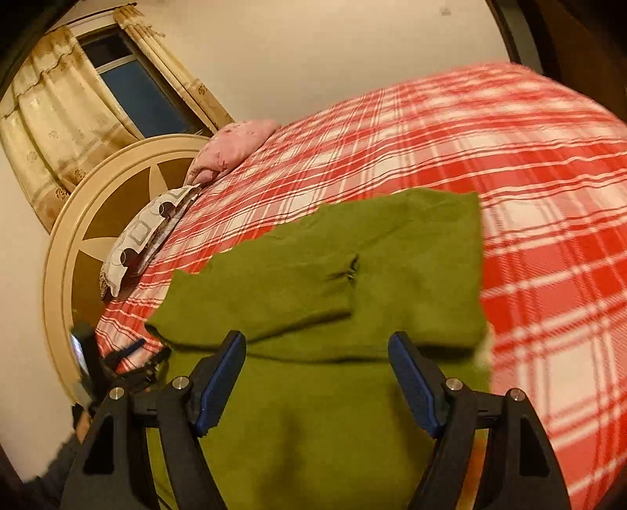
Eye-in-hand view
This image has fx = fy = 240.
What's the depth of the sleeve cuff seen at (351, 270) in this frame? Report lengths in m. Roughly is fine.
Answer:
0.23 m
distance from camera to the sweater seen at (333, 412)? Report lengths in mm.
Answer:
155 mm
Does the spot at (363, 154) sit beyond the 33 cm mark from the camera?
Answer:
Yes
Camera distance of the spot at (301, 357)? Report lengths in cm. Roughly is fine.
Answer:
20 cm
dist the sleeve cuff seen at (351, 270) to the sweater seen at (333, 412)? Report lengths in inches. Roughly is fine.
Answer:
5 in
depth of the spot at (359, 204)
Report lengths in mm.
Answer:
295 mm
